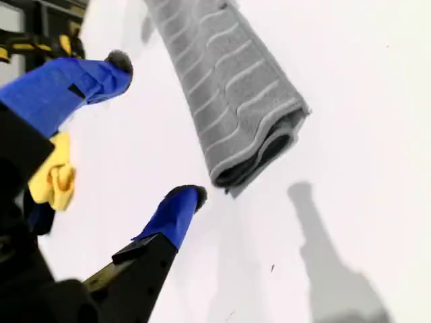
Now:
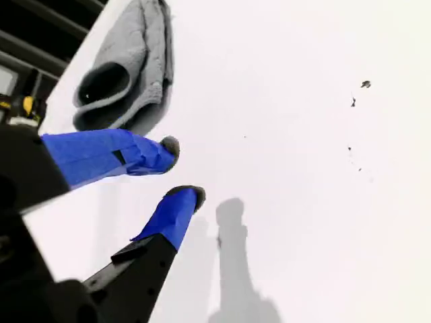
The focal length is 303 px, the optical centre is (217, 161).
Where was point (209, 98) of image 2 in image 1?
[322, 21]
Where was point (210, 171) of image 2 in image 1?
[342, 96]
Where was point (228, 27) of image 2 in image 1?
out of view
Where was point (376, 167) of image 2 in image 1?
out of view
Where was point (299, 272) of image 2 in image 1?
out of view
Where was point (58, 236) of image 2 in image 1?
[163, 174]
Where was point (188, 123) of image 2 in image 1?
[299, 51]
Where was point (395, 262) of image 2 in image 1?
out of view
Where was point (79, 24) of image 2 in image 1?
out of view
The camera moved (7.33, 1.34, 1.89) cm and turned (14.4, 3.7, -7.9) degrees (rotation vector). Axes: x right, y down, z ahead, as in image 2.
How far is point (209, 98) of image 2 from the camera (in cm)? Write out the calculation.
Match in image 1: (322, 21)
Lens distortion: small
With the camera's turn undone = (322, 21) rotated by (-14.4, -3.7, 7.9) degrees = (305, 120)
Parallax in x = 305 − 209 = 96 px
Pixels from centre = 305 − 217 = 88 px
Depth = (focal length × move right − pixels from centre × move ahead) / parallax = (303 × 7.33 − 88 × 1.89) / 96 = (2220.99 − 166.32) / 96 = 2054.67 / 96 = 21.4 cm
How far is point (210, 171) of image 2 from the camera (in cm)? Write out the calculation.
Match in image 1: (342, 96)
Lens distortion: small
With the camera's turn undone = (342, 96) rotated by (-14.4, -3.7, 7.9) degrees = (320, 189)
Parallax in x = 320 − 210 = 110 px
Pixels from centre = 320 − 217 = 103 px
Depth = (focal length × move right − pixels from centre × move ahead) / parallax = (303 × 7.33 − 103 × 1.89) / 110 = (2220.99 − 194.67) / 110 = 2026.32 / 110 = 18.4 cm
